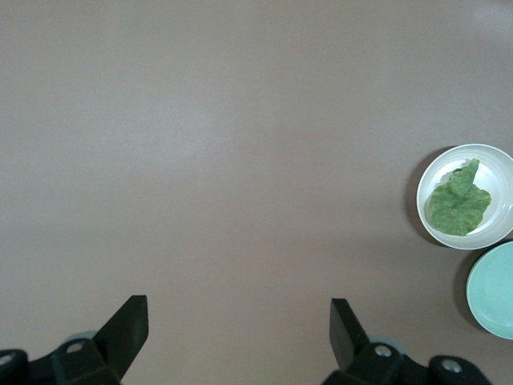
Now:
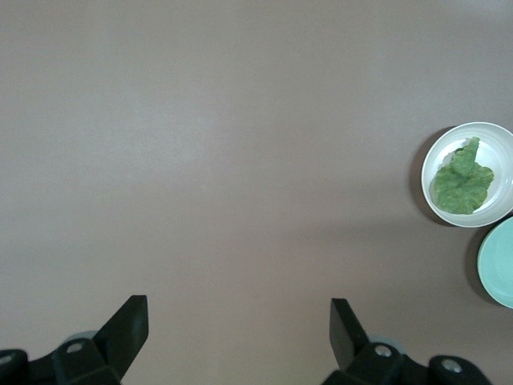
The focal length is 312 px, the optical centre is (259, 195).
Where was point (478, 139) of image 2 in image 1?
[478, 161]
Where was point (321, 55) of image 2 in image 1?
[327, 63]
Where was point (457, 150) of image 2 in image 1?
[455, 170]
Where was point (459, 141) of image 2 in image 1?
[459, 161]
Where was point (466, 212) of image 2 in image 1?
[460, 233]
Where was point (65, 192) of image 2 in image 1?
[64, 175]
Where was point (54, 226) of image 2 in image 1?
[50, 207]
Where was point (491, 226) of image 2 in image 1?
[484, 250]
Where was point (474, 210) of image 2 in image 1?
[467, 232]
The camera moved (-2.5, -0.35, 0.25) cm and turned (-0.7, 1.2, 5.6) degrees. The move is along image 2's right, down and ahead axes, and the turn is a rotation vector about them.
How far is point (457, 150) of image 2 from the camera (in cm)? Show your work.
Same point in image 1: (455, 170)
Lens distortion: small
Without the rotation = (455, 170) rotated by (0.7, -1.2, -5.6) degrees = (443, 148)
Shift in x = 443 − 457 = -14 px
Pixels from centre = 443 − 259 = 184 px
Depth = (focal length × move right − pixels from centre × move ahead) / shift = (312 × (-2.5) − 184 × 0.25) / (-14) = (-780 − 46) / (-14) = -826 / (-14) = 59.0 cm
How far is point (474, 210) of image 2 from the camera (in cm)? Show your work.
Same point in image 1: (467, 232)
Lens distortion: small
Without the rotation = (467, 232) rotated by (0.7, -1.2, -5.6) degrees = (460, 208)
Shift in x = 460 − 474 = -14 px
Pixels from centre = 460 − 259 = 201 px
Depth = (focal length × move right − pixels from centre × move ahead) / shift = (312 × (-2.5) − 201 × 0.25) / (-14) = (-780 − 50.25) / (-14) = -830.25 / (-14) = 59.3 cm
